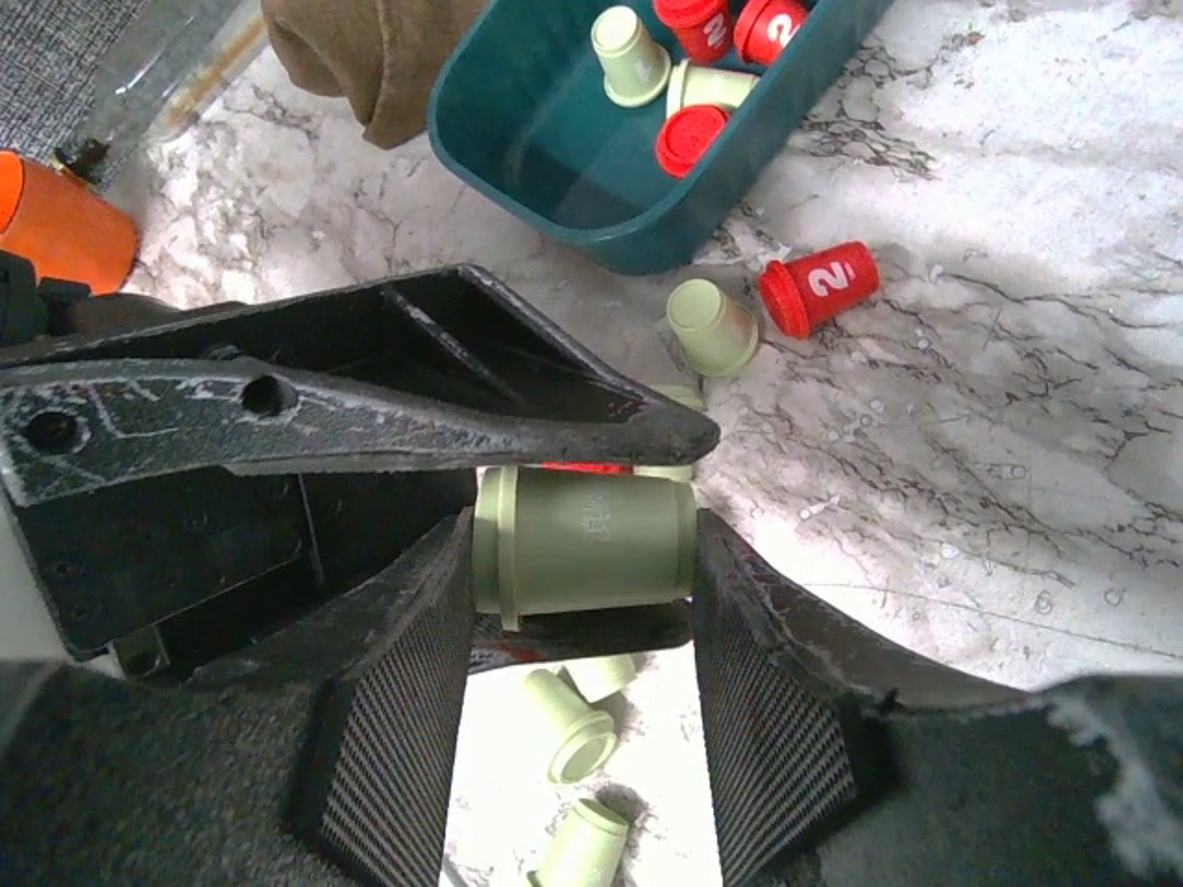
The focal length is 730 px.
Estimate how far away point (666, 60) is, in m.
0.38
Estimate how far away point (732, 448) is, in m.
0.33
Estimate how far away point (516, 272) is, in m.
0.40
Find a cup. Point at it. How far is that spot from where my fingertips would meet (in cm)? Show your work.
Where the fingertips would meet: at (567, 535), depth ≈ 14.9 cm
Cup: at (806, 291), depth ≈ 29.9 cm
Ahead = object depth - fingertip depth = 29.9 - 14.9 = 15.0 cm
Right of the fingertips ≈ 9.3 cm
Down from the fingertips ≈ -8.3 cm
Total distance = √(ahead² + right² + down²) = √(15.0² + 9.3² + (-8.3)²) = 19.5 cm
